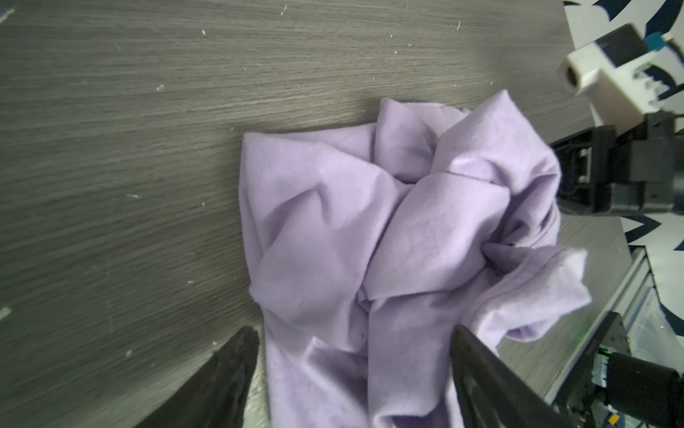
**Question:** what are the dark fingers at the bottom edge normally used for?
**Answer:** gripping and picking things up

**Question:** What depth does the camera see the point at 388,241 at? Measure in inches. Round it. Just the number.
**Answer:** 5

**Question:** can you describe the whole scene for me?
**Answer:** a crumpled light purple cloth lies on a dark, wood-grain surface with small pale specks on it. dark gripper fingers poke in at the bottom edge, and another black and white robotic-looking device is at the upper right. there's also some black and white patterned material in the background on the right.

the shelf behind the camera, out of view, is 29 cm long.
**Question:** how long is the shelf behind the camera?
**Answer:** 29 cm

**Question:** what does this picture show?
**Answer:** a rumpled lavender cloth on a dark wood-grain surface, with robot gripper parts around it.

